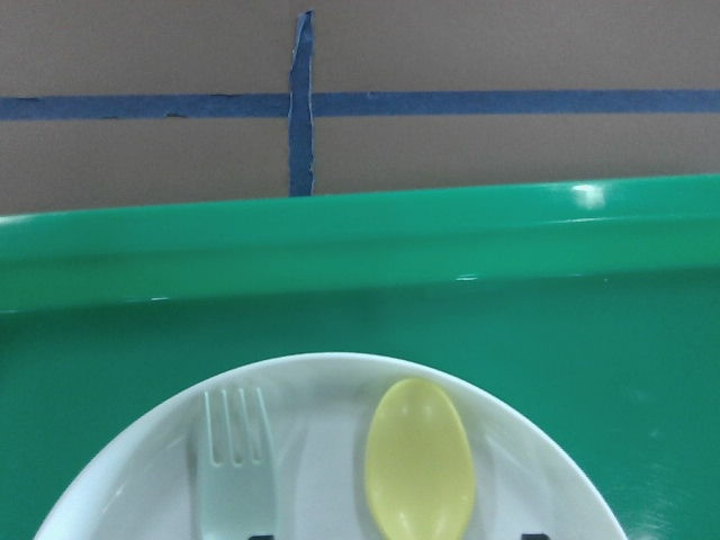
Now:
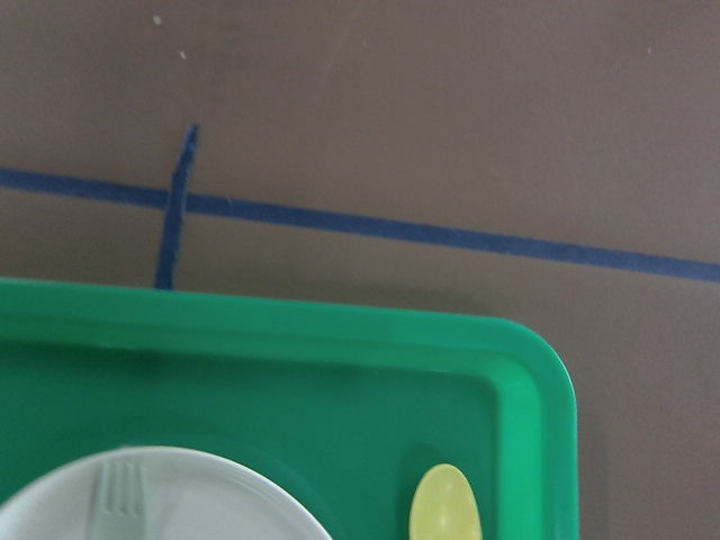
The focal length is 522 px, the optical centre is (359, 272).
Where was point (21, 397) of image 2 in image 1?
[141, 383]
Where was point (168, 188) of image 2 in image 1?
[288, 90]
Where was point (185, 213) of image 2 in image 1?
[314, 117]
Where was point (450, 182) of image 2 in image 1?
[644, 35]
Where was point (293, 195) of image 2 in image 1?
[448, 77]
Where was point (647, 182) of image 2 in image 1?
out of view
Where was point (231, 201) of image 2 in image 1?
[371, 96]
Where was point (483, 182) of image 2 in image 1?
[685, 30]
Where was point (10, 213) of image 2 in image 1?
[89, 149]
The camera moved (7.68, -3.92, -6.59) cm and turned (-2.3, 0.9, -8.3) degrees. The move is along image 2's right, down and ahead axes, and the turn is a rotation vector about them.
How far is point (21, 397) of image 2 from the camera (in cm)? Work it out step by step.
Match in image 1: (141, 383)
Lens distortion: small
Corrected for the turn = (141, 383) rotated by (2.3, -0.9, 8.3) degrees = (121, 329)
Disparity in x = 121 − 21 = 100 px
Pixels from centre = 121 − 359 = -238 px
Depth = (focal length × move right − pixels from centre × move ahead) / disparity = (522 × 7.68 − (-238) × (-6.59)) / 100 = (4008.96 − 1568.42) / 100 = 2440.54 / 100 = 24.4 cm
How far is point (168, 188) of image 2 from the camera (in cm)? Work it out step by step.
Match in image 1: (288, 90)
Lens distortion: small
Corrected for the turn = (288, 90) rotated by (2.3, -0.9, 8.3) degrees = (308, 57)
Disparity in x = 308 − 168 = 140 px
Pixels from centre = 308 − 359 = -51 px
Depth = (focal length × move right − pixels from centre × move ahead) / disparity = (522 × 7.68 − (-51) × (-6.59)) / 140 = (4008.96 − 336.09) / 140 = 3672.87 / 140 = 26.2 cm
